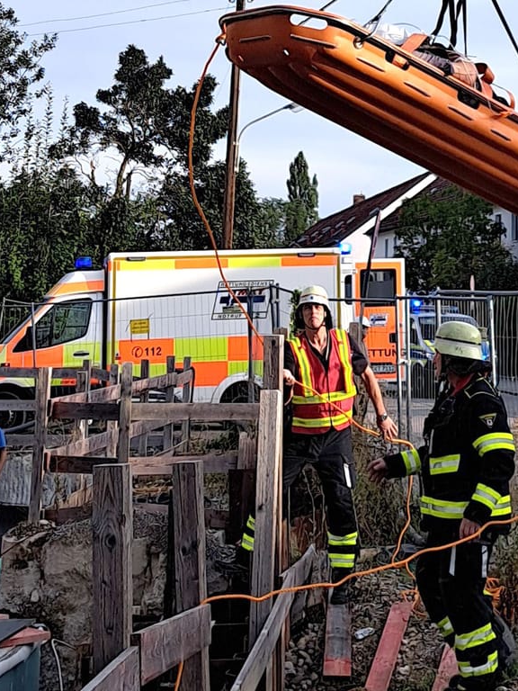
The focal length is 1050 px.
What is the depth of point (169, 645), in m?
3.621
